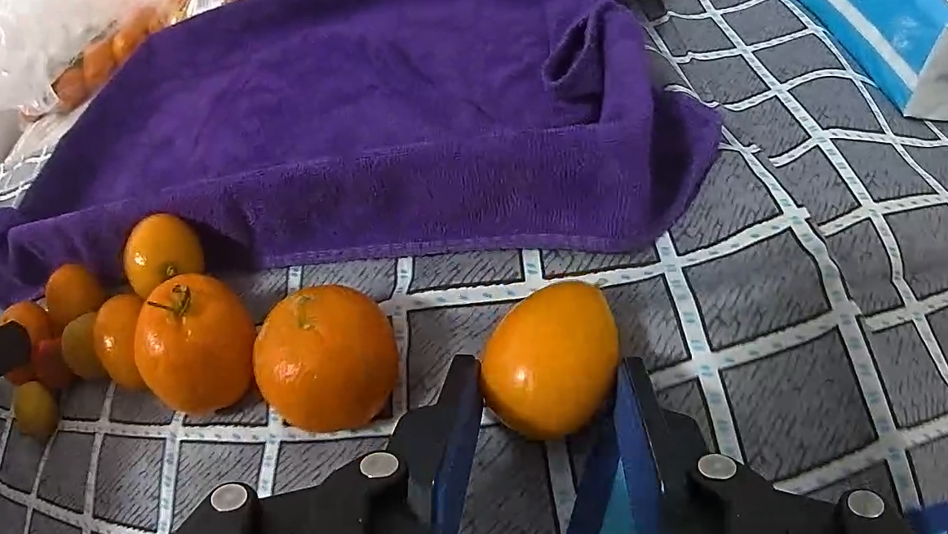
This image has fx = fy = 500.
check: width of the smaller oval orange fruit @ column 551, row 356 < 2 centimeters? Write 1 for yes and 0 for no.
0

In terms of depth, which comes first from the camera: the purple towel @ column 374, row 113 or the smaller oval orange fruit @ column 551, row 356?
It's the smaller oval orange fruit.

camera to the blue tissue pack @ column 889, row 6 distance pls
Somewhere near 0.171 meters.

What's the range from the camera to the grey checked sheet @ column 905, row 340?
About 0.120 meters.

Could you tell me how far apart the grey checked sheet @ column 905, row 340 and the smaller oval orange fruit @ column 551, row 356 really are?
I get 0.107 meters.

